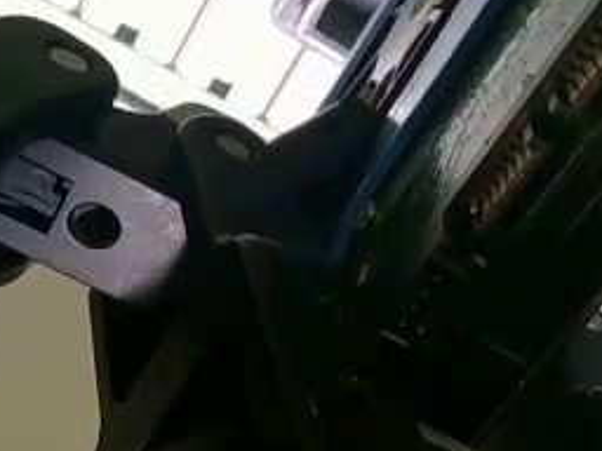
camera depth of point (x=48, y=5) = 14.1in
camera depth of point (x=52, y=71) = 4.0in
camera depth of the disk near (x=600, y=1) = 3.7in
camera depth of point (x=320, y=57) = 14.1in
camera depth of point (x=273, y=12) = 13.6in
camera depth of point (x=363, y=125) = 5.4in
